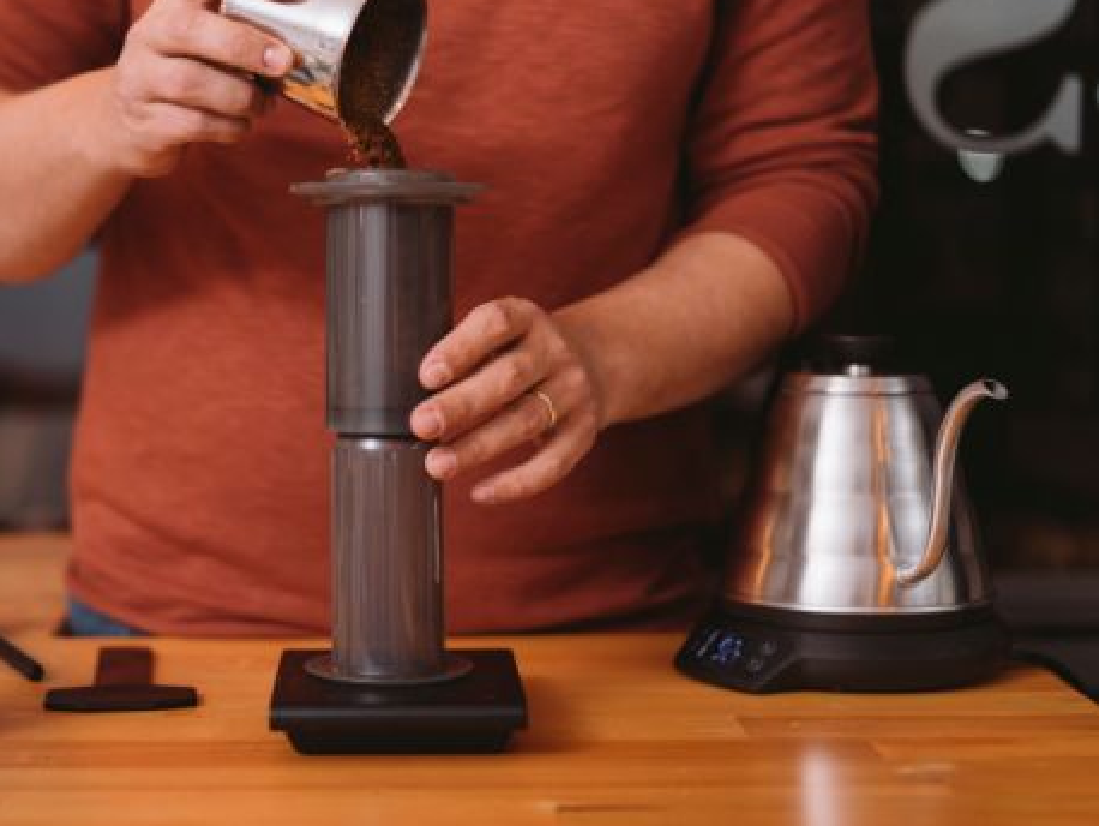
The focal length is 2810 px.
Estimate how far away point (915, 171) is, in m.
1.995
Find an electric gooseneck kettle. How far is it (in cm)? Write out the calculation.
Location: (855, 539)
Endpoints: (829, 687), (889, 342)
Span in the image = sqrt((889 - 829)^2 + (687 - 342)^2) = 350 px
Real span: about 19.1 cm
Distance from the camera = focal length * real span / span in the image = 2810 * 19.1 / 350 = 153.3 cm
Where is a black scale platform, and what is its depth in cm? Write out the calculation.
Location: (401, 709)
Endpoints: (272, 711), (524, 707)
Span in the image = sqrt((524 - 272)^2 + (711 - 707)^2) = 252 px
Real span: about 12.4 cm
Distance from the camera = focal length * real span / span in the image = 2810 * 12.4 / 252 = 138.3 cm
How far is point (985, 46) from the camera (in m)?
1.984
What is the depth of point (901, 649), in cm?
151.4
